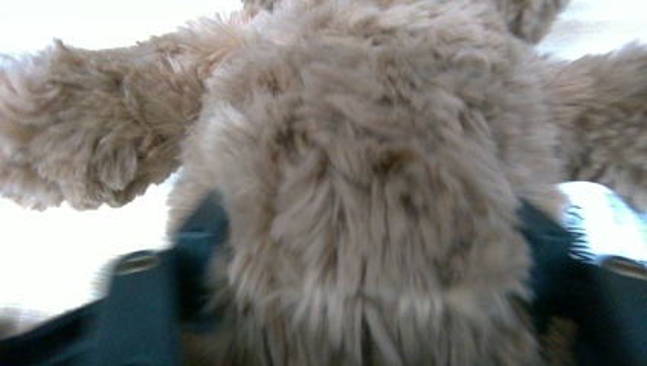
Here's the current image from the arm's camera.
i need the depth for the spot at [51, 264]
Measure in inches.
7 inches, roughly.
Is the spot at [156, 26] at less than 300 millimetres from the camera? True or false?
true
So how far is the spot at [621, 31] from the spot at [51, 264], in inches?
Approximately 13 inches.
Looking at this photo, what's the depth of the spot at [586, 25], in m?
That's 0.17 metres.
